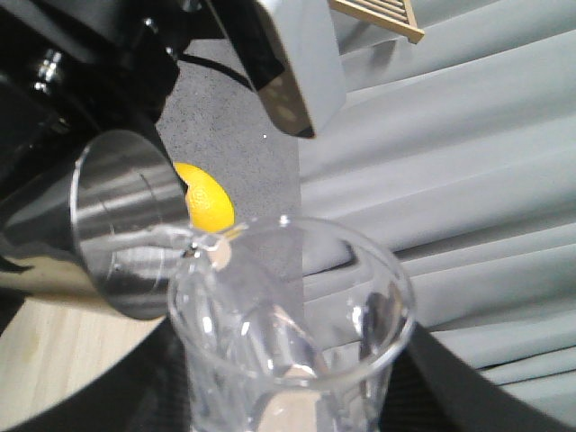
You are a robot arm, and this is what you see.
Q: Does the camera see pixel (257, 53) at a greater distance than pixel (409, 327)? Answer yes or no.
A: yes
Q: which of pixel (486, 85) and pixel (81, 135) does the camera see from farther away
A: pixel (486, 85)
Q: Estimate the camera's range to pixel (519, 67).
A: 717 millimetres
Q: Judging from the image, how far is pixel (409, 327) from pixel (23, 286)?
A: 128 millimetres
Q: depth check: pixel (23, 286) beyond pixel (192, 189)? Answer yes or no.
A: no
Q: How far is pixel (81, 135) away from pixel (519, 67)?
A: 757 millimetres
